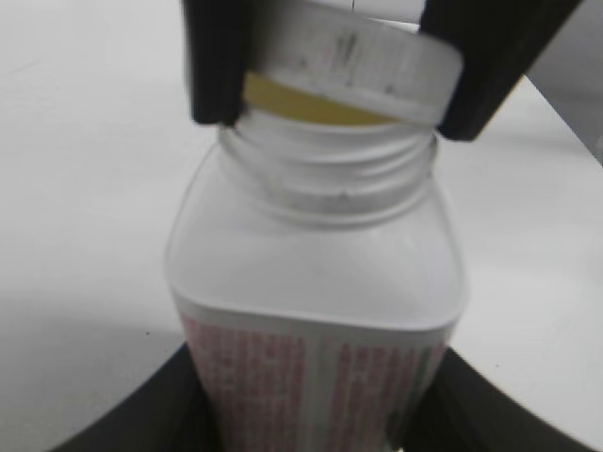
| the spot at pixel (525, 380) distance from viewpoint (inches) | 7 |
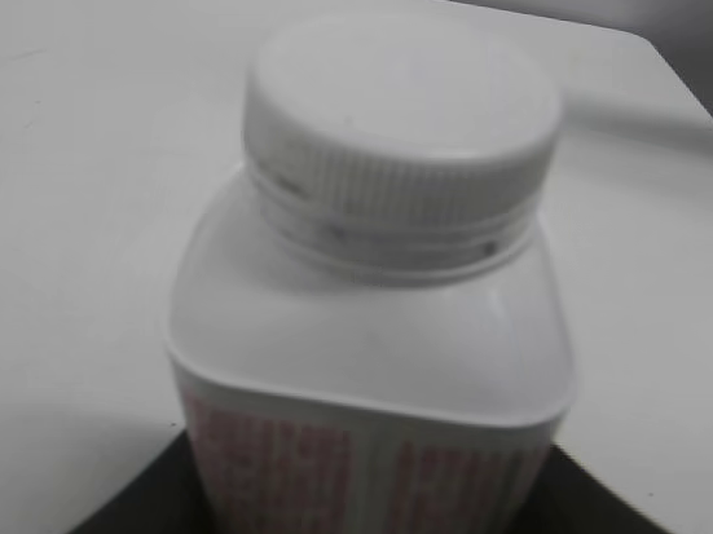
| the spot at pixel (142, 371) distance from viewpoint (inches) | 7 |
